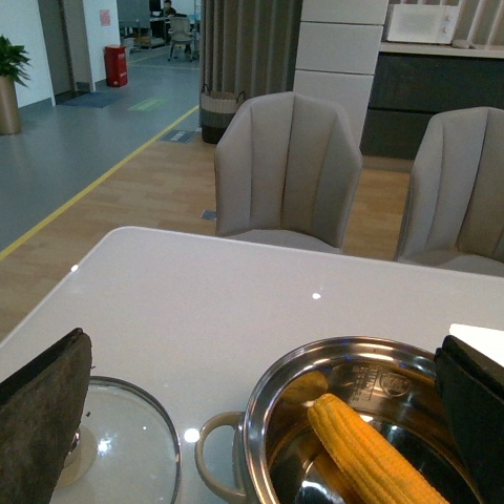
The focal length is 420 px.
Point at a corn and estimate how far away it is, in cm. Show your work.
Position in the image: (383, 478)
Opposite edges: (350, 482), (389, 444)
Size in pixels = sqrt((389 - 350)^2 + (482 - 444)^2) = 54 px
Real size: about 4.6 cm
Depth = focal length * real size / size in pixels = 420 * 4.6 / 54 = 35.8 cm
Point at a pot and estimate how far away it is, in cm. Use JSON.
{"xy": [383, 377], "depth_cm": 39.2}
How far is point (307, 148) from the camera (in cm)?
135.9
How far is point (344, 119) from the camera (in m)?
1.275
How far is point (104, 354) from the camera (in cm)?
58.2
